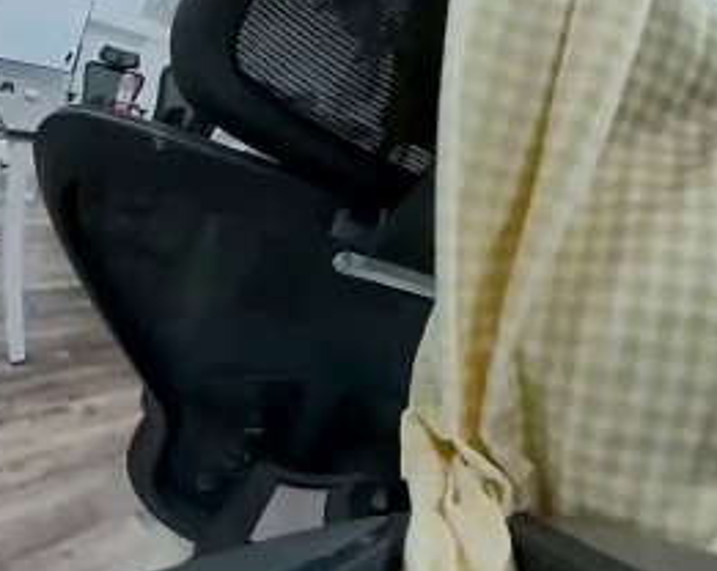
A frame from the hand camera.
What's the z-distance of the surface at x=262, y=253 from the camera? Answer: I'd say 27.6 cm.
Please report the distance between the lens and the surface at x=223, y=91. Answer: Roughly 21.6 cm from the viewpoint.
How far from the camera would you say the surface at x=287, y=207 is? Answer: The camera is 24.5 cm from the surface at x=287, y=207.
Where along the depth axis is the surface at x=320, y=481, counting from the camera? Answer: It's about 43.2 cm away.
Estimate how far from the lens the surface at x=103, y=163 is. Answer: 24.4 cm or so.
Which is closest to the camera between the surface at x=97, y=210 and the surface at x=237, y=446? Answer: Closer: the surface at x=97, y=210
What's the as-the-crow-flies distance from the surface at x=320, y=481 to the surface at x=237, y=446? Answer: Looks like 14.2 cm.
